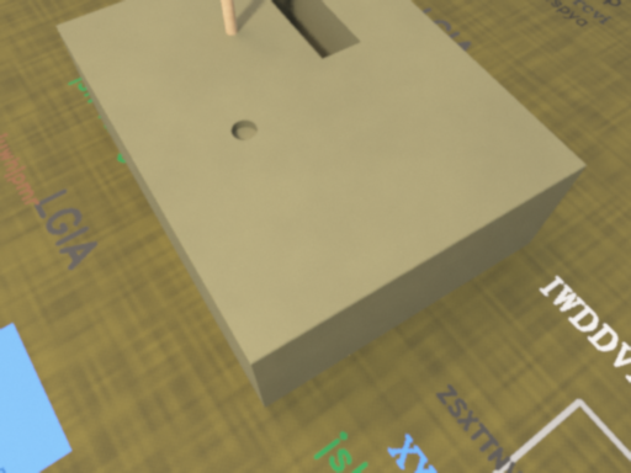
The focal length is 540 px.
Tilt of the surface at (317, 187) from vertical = 90 deg
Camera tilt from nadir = 29 deg
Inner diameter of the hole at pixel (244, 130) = 1.2 cm
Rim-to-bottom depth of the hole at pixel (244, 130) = 0.5 cm
